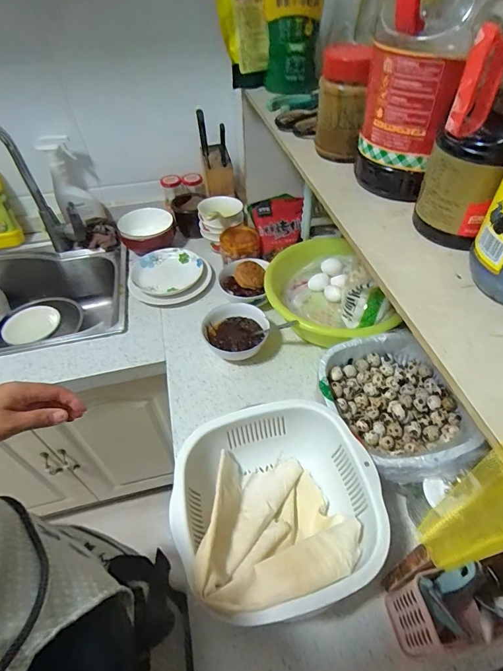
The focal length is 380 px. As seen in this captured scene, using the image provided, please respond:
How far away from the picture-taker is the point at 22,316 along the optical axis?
1036 millimetres

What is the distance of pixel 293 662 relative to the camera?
0.470m

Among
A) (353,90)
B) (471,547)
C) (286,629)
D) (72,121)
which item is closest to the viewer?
(471,547)

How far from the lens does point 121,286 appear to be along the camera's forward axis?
930 mm

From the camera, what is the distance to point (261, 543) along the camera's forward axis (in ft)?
1.657

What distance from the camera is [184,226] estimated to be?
1.175 metres

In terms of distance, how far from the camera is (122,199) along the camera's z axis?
1111mm

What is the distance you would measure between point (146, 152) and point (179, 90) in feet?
1.037

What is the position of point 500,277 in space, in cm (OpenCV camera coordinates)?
(19.0, -4.5, 27.5)

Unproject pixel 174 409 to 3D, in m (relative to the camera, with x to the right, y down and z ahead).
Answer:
(-0.142, 0.140, 0.722)

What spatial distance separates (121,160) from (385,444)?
4.414ft

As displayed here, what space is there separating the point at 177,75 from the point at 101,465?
114.2cm

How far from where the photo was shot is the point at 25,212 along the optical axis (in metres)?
1.082

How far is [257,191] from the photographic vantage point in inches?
34.88

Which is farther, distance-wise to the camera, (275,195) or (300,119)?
(275,195)

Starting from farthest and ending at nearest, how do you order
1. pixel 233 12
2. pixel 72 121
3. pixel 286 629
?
pixel 72 121 > pixel 233 12 > pixel 286 629

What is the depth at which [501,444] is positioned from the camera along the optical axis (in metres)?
0.218

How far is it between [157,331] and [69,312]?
36.4 cm

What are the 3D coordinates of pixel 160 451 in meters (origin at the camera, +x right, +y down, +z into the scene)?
(-0.267, 0.345, 1.147)

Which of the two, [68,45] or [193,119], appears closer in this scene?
[68,45]

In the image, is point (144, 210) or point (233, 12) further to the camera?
point (144, 210)

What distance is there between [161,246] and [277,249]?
315 mm

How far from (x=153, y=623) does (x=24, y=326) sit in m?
0.869
